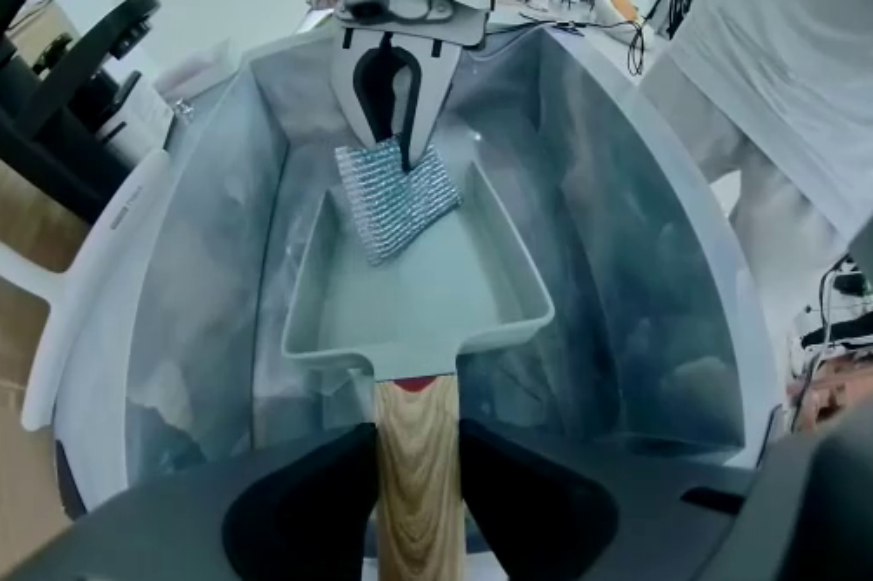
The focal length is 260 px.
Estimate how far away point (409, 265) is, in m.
0.195
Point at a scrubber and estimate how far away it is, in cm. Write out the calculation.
Location: (395, 199)
Opposite edges: (383, 142), (415, 237)
Span in the image = sqrt((415 - 383)^2 + (237 - 142)^2) = 100 px
Actual span ≈ 7.8 cm
Depth = focal length * actual span / span in the image = 260 * 7.8 / 100 = 20.3 cm
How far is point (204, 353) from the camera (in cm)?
17.0
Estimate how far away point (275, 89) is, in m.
0.253
